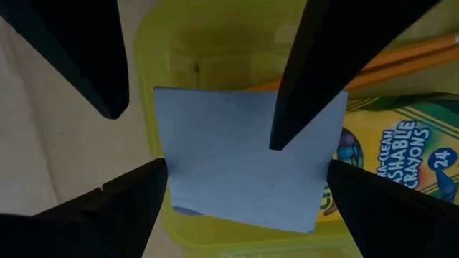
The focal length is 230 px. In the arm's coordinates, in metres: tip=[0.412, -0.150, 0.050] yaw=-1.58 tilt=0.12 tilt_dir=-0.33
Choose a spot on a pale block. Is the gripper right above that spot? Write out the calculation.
Pale block: at (244, 168)
Going straight down, the gripper lands at: (252, 171)
Gap right in the picture ≈ -0.004 m
Gap up in the picture ≈ 0.003 m
Picture right, in the arm's axes = (cos(yaw), sin(yaw)) = (cos(-1.58), sin(-1.58)) = (-0.009, -1.000)
Picture up, in the arm's axes = (-sin(yaw), cos(yaw)) = (1.000, -0.009)
Move = gap right * picture right + gap up * picture up = -0.004 * (-0.009, -1.000) + 0.003 * (1.000, -0.009) = (0.003, 0.004) m
New position = tip + move = (0.412, -0.150) + (0.003, 0.004) = (0.415, -0.146) m
Length of the move = sqrt(0.003^2 + 0.004^2) = 0.005 m
Lined up (within 0.02 m)? 0.005 < 0.02, so yes
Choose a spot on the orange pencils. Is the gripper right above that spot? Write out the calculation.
Orange pencils: at (415, 58)
Going straight down, the gripper lands at: (252, 171)
Gap right in the picture ≈ 0.105 m
Gap up in the picture ≈ 0.055 m
Picture right, in the arm's axes = (cos(yaw), sin(yaw)) = (cos(-1.58), sin(-1.58)) = (-0.009, -1.000)
Picture up, in the arm's axes = (-sin(yaw), cos(yaw)) = (1.000, -0.009)
Move = gap right * picture right + gap up * picture up = 0.105 * (-0.009, -1.000) + 0.055 * (1.000, -0.009) = (0.054, -0.105) m
New position = tip + move = (0.412, -0.150) + (0.054, -0.105) = (0.466, -0.255) m
Length of the move = sqrt(0.054^2 + (-0.105)^2) = 0.118 m
Lined up (within 0.02 m)? 0.118 >= 0.02, so no
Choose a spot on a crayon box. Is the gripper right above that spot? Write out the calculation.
Crayon box: at (401, 161)
Going straight down, the gripper lands at: (252, 171)
Gap right in the picture ≈ 0.099 m
Gap up in the picture ≈ -0.008 m (as if seen from straight overhead; perspective puts the point's pixel above the landing spot)
Picture right, in the arm's axes = (cos(yaw), sin(yaw)) = (cos(-1.58), sin(-1.58)) = (-0.009, -1.000)
Picture up, in the arm's axes = (-sin(yaw), cos(yaw)) = (1.000, -0.009)
Move = gap right * picture right + gap up * picture up = 0.099 * (-0.009, -1.000) + (-0.008) * (1.000, -0.009) = (-0.009, -0.099) m
New position = tip + move = (0.412, -0.150) + (-0.009, -0.099) = (0.403, -0.249) m
Length of the move = sqrt((-0.009)^2 + (-0.099)^2) = 0.099 m
Lined up (within 0.02 m)? 0.099 >= 0.02, so no
